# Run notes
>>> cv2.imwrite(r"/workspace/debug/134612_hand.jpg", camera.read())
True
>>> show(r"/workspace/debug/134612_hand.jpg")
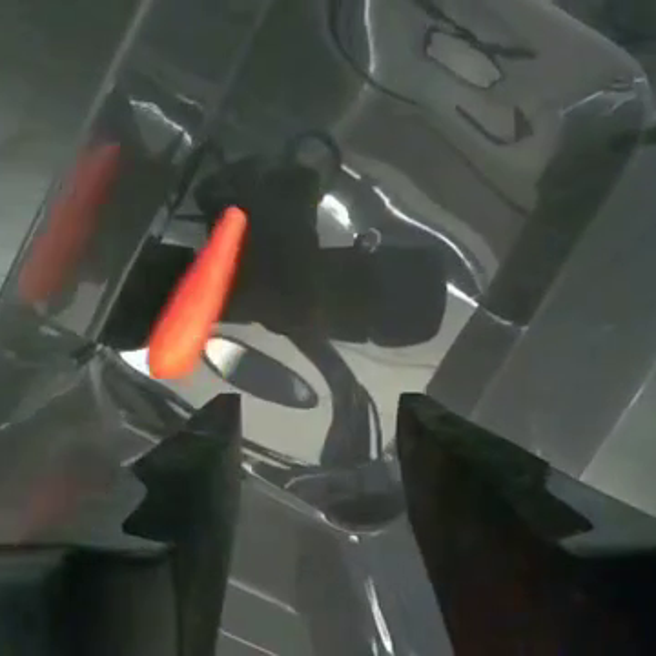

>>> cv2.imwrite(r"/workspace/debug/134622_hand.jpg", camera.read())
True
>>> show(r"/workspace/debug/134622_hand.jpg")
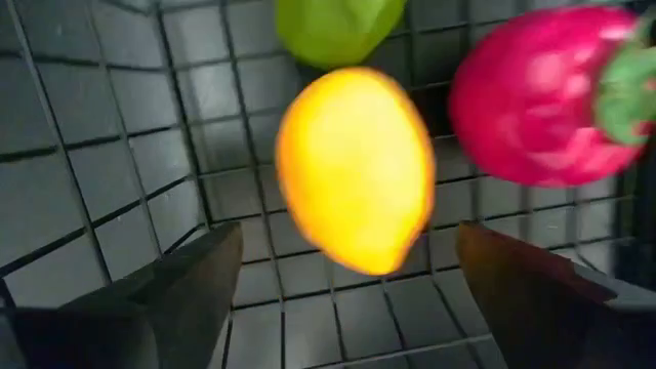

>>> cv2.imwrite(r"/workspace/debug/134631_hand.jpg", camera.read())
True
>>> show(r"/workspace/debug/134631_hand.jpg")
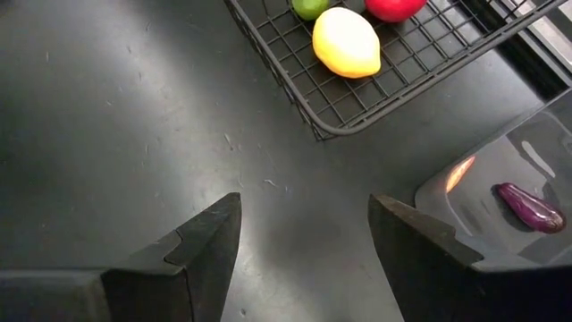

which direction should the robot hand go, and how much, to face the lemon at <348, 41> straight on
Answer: 0.049 metres right, then 0.063 metres up.
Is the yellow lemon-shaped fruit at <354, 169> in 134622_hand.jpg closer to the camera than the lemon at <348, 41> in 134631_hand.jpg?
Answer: Yes.
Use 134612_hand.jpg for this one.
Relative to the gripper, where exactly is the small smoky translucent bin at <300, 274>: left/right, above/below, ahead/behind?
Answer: 0.004 metres left, then 0.003 metres up, then 0.095 metres forward.
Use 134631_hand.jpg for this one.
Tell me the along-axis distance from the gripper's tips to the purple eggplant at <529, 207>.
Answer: ~0.141 metres.
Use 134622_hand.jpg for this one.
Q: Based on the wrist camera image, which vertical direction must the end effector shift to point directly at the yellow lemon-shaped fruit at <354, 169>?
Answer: Up.
